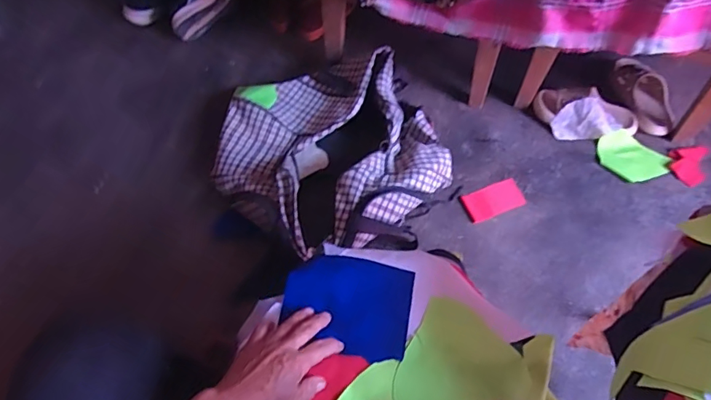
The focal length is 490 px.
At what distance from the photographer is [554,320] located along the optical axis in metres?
0.877

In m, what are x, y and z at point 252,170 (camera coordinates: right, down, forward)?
(-0.196, -0.056, 0.934)

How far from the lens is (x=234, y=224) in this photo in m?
0.947

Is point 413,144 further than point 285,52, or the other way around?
point 285,52

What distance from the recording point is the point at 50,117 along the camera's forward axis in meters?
0.954

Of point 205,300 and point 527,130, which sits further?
point 527,130

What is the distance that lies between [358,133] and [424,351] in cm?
55.5

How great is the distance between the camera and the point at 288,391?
1.558 ft

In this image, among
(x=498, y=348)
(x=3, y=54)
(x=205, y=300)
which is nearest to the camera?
(x=498, y=348)

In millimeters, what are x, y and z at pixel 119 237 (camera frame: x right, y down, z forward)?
(-435, 69, 906)

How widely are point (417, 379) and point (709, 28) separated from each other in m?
0.669

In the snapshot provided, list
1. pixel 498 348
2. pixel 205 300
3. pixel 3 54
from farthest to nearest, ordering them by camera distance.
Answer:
1. pixel 3 54
2. pixel 205 300
3. pixel 498 348

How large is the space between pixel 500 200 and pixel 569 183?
157 millimetres

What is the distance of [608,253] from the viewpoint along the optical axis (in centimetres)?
92.6

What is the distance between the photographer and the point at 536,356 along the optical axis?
0.546 metres

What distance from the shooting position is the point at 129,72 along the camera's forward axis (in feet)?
3.518

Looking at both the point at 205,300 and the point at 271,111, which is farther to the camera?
the point at 271,111

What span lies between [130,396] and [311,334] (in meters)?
0.184

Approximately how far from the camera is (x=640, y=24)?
0.745m

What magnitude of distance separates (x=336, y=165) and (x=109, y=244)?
17.76 inches

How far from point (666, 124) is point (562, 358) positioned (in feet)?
1.905

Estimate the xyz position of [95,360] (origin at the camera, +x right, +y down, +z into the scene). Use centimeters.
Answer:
(-22.4, 13.8, 42.3)

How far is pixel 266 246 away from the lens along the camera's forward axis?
3.080 feet
